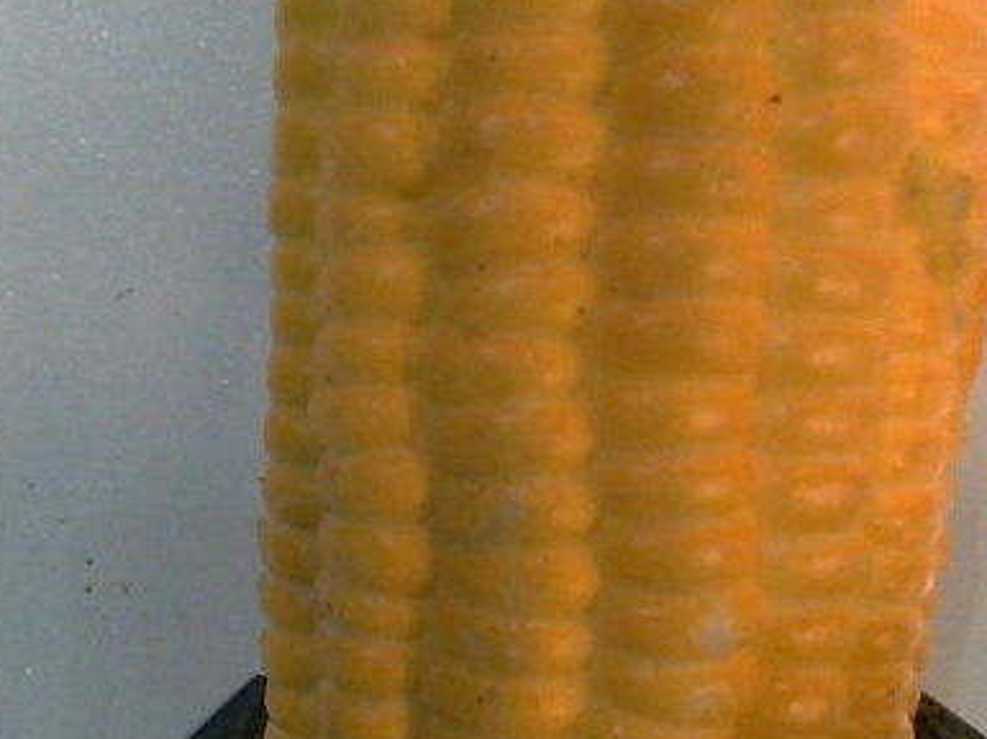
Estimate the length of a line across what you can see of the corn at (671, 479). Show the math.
Physical size ~ 4.4 cm
Endpoints: (267, 467), (948, 488)
Size in the image = sqrt((948 - 267)**2 + (488 - 467)**2) = 681 px
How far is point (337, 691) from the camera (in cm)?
6.3
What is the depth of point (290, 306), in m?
0.067
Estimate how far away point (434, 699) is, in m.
0.060
